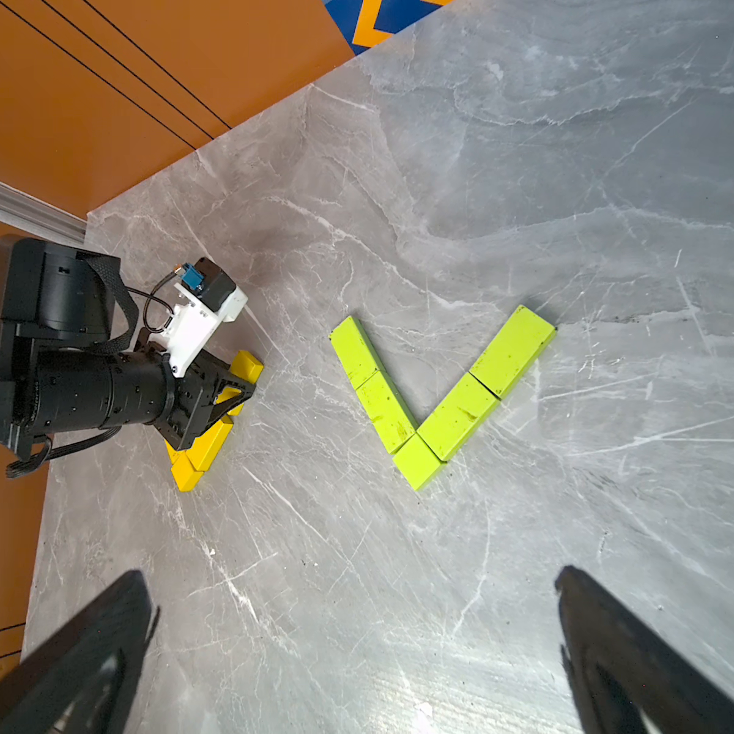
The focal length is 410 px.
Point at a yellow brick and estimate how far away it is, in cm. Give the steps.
Position in the image: (201, 460)
Edges: (192, 464), (232, 423)
Size in the image = √((232 - 192)² + (464 - 423)²) = 57 px
Real size ≈ 6.4 cm
Depth = focal length × real size / size in the image = 410 × 6.4 / 57 = 46.0 cm
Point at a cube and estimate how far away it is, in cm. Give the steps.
Position in the image: (385, 406)
Edges: (369, 378), (404, 442)
Size in the image = √((404 - 369)² + (442 - 378)²) = 73 px
Real size ≈ 6.0 cm
Depth = focal length × real size / size in the image = 410 × 6.0 / 73 = 33.7 cm
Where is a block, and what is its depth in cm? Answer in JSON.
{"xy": [527, 332], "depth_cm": 29.8}
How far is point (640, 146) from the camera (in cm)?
29.7
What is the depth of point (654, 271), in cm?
27.6
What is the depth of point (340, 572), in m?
0.358
